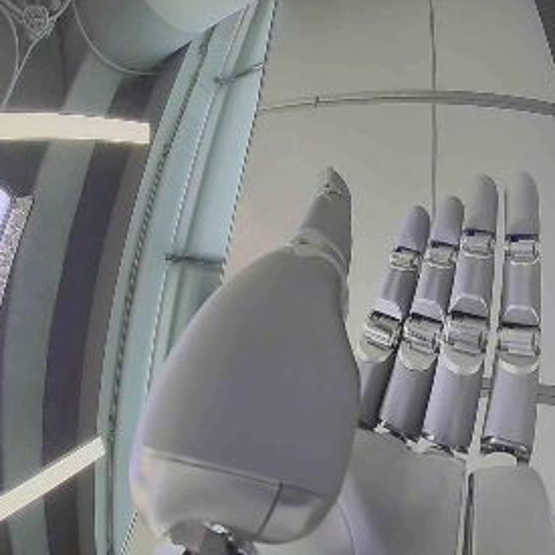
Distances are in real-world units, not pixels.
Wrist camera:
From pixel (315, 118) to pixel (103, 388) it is 1639 millimeters.
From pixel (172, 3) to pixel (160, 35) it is 245 millimeters.
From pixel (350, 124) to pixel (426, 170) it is 344 millimeters.
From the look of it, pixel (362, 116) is 971 millimeters from the camera.
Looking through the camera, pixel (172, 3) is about 1179 millimeters away.
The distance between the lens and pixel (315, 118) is 1076 millimeters.
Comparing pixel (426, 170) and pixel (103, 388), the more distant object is pixel (103, 388).
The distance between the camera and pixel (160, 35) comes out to 1380 millimeters.
